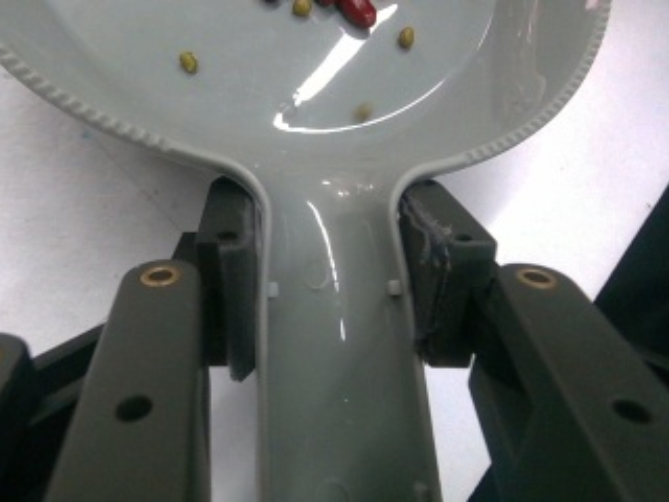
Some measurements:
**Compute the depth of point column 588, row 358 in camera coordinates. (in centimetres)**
6.4 cm

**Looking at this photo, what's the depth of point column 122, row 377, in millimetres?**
55 mm

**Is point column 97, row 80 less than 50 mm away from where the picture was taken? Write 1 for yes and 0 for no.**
0

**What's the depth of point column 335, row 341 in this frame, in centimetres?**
8.9 cm

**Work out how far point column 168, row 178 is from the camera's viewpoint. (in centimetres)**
13.8 cm

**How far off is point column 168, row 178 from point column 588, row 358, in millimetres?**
119 mm

